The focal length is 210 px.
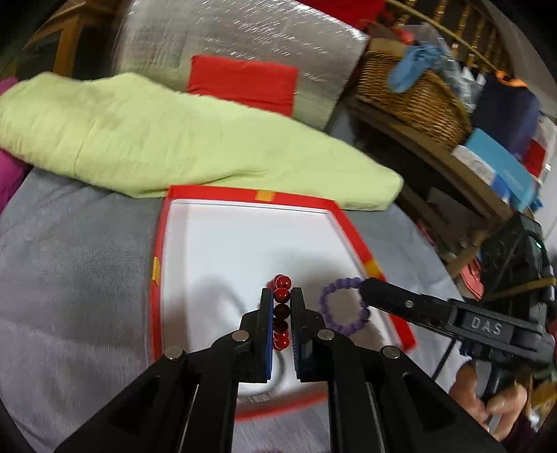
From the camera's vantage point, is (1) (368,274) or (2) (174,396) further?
(1) (368,274)

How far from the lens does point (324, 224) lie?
0.343 m

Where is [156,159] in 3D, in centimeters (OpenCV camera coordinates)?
(-16.2, -10.6, 23.7)

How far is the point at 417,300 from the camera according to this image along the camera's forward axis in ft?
0.376

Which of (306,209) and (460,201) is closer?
(306,209)

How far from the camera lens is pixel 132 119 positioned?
22.8cm

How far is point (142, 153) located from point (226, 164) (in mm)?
126

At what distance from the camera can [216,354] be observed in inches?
2.70

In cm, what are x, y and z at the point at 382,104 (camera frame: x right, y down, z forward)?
(34.9, -45.2, 54.9)

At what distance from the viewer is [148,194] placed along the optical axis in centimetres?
25.7

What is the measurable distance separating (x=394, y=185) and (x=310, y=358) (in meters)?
0.483

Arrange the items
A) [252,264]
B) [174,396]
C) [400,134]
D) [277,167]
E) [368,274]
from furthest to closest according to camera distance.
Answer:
[400,134]
[277,167]
[368,274]
[252,264]
[174,396]

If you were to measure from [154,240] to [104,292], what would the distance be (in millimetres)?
87

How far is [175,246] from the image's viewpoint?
220mm

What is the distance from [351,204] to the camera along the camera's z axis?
1.342 ft

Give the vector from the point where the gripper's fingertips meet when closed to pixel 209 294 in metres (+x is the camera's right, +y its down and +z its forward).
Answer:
(-0.066, 0.019, 0.064)

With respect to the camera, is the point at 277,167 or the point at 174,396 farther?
the point at 277,167

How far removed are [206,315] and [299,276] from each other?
0.380ft

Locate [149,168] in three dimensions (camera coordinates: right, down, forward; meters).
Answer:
(-0.170, -0.093, 0.234)

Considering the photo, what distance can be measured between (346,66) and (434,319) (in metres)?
0.961

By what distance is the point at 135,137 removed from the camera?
21.9cm

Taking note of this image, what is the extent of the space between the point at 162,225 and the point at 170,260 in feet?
0.129

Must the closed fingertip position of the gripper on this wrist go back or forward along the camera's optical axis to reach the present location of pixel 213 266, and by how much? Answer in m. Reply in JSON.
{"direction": "forward", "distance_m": 0.089}

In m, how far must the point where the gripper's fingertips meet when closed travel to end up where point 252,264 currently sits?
0.112

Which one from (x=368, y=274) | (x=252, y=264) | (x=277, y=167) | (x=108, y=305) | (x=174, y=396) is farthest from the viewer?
(x=277, y=167)

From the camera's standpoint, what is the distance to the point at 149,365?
0.430 feet

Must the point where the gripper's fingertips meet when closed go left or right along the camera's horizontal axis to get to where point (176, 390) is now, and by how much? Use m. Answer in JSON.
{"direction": "left", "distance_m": 0.033}
